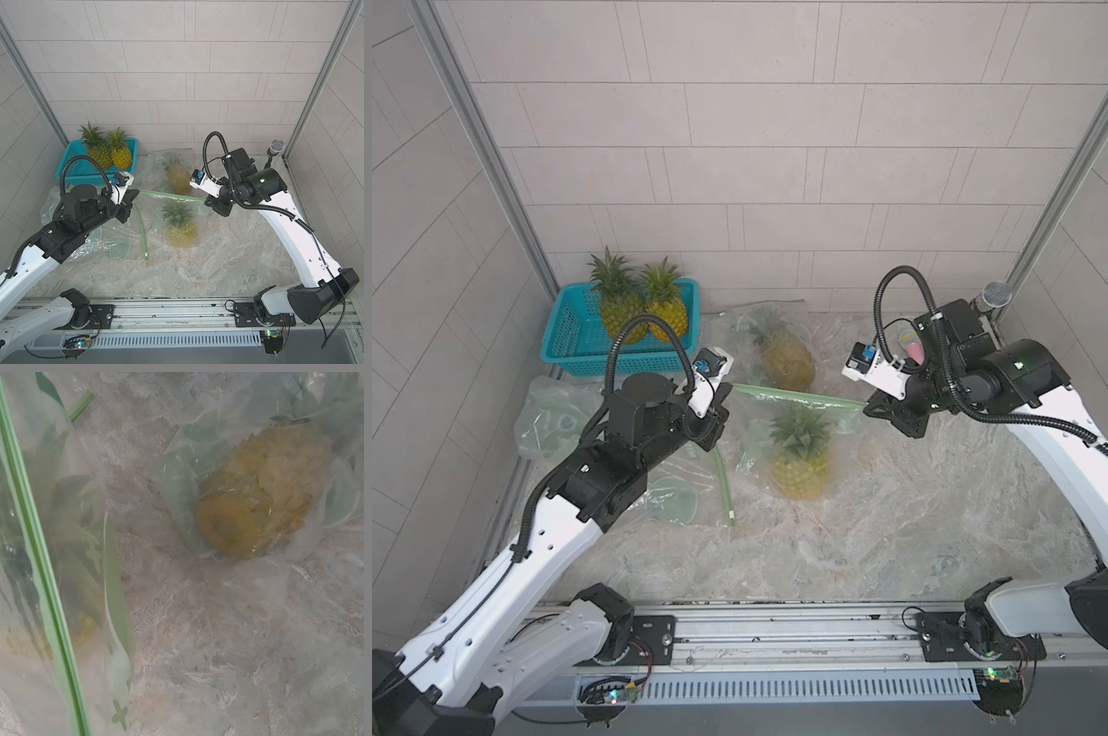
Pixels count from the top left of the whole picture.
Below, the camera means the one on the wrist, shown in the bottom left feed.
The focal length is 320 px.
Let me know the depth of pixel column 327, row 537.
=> 519 mm
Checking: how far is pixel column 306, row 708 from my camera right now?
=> 435 mm
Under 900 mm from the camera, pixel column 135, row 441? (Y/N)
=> Y
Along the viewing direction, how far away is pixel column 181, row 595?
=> 420 mm
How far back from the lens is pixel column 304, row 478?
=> 379 mm
